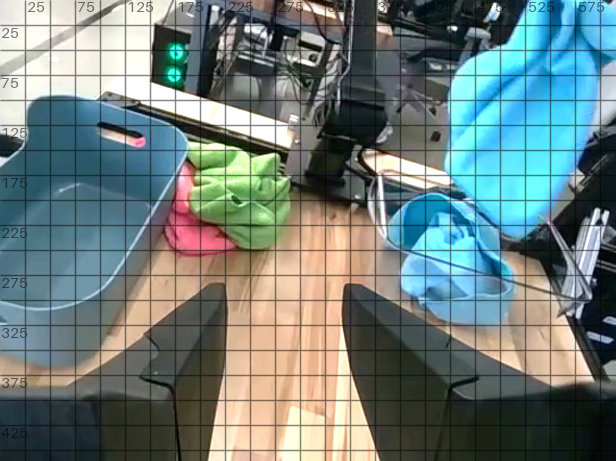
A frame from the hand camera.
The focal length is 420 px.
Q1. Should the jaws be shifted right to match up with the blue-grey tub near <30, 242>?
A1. No.

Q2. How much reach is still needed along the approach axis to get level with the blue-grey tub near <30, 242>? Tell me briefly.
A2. Roughly 13.1 inches ahead of the tips.

